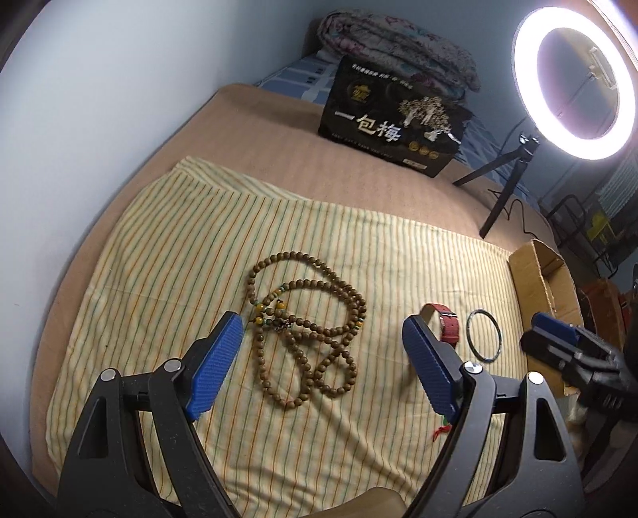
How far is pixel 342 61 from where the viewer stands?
0.28 meters

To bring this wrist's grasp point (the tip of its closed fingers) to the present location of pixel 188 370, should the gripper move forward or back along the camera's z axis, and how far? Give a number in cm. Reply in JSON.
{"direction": "back", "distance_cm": 6.3}

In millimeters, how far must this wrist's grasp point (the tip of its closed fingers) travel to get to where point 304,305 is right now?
83

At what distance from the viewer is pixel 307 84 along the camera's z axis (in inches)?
22.59

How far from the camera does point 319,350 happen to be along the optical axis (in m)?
0.19

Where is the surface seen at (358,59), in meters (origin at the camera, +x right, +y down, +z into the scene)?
(0.057, -0.281, 0.277)

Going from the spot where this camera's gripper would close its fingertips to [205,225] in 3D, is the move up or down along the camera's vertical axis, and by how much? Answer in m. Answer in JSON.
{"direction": "up", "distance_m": 0.061}

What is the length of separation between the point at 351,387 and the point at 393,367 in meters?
0.04

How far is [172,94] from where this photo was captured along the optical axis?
257 millimetres

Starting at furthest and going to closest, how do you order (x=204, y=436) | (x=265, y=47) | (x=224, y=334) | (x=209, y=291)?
(x=265, y=47) → (x=209, y=291) → (x=204, y=436) → (x=224, y=334)

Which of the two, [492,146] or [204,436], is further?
[492,146]

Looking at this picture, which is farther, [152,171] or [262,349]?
[152,171]

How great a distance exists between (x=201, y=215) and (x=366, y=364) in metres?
0.21

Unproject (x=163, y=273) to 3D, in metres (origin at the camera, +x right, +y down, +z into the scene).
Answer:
(-0.139, 0.020, 0.187)

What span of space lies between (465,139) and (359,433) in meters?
0.90

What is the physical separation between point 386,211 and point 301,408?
25.3cm

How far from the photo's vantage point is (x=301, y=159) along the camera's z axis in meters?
0.33

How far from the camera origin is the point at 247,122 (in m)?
0.35

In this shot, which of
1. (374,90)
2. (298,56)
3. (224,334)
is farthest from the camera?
(298,56)

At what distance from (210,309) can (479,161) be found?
77.6 cm

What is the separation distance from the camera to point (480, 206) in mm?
413

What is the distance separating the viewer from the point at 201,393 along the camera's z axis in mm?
63

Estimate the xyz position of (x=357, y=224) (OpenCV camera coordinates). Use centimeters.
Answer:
(4.4, -3.2, 28.2)

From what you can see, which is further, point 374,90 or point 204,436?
point 374,90

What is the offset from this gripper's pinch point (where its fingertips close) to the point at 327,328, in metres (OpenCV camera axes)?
(0.007, 0.032, 0.076)

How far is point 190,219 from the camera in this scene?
22.4 cm

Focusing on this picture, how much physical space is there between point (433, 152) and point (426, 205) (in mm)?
99
